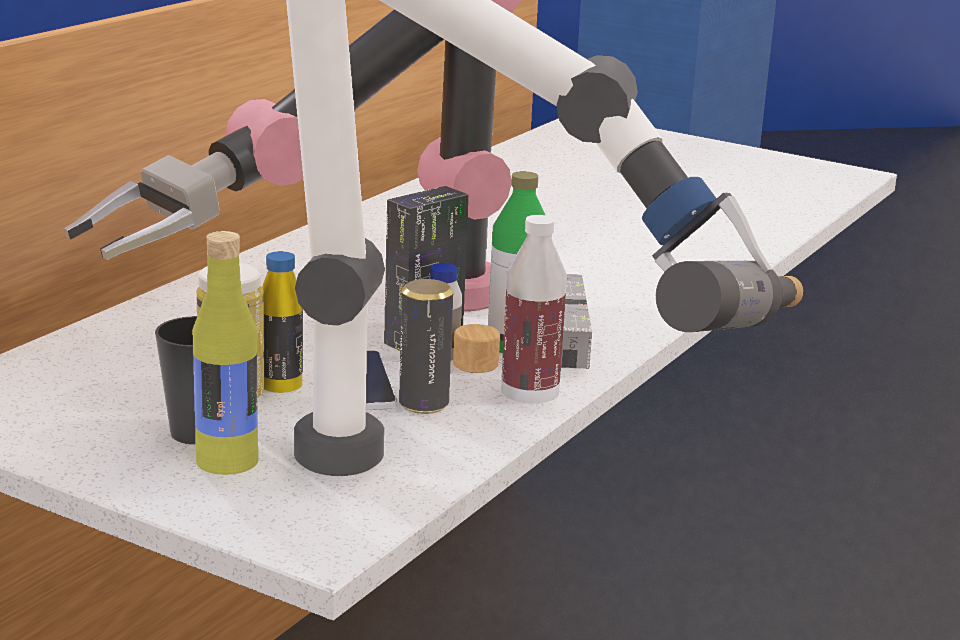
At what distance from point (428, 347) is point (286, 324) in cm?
15.7

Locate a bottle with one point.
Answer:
(225, 366)

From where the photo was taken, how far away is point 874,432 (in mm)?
3382

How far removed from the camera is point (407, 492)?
5.001 ft

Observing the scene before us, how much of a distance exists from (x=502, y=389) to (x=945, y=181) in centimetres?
372.3

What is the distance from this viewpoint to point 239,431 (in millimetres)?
1530

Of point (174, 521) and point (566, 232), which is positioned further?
point (566, 232)

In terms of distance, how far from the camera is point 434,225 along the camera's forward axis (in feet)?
5.895

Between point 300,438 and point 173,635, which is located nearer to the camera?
point 300,438

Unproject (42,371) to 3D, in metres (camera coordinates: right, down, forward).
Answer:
(-0.474, 0.056, 1.745)

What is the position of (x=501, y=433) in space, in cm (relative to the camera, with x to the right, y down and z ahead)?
(2.2, 11.6, 165.0)

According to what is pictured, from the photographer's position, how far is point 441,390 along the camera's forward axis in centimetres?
167.9

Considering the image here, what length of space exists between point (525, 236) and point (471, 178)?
0.481 feet

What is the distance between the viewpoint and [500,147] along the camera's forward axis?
2636mm

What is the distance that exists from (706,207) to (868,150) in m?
4.157

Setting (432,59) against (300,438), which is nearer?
(300,438)

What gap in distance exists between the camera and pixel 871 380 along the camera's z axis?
143.09 inches

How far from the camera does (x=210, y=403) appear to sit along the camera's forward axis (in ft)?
4.972
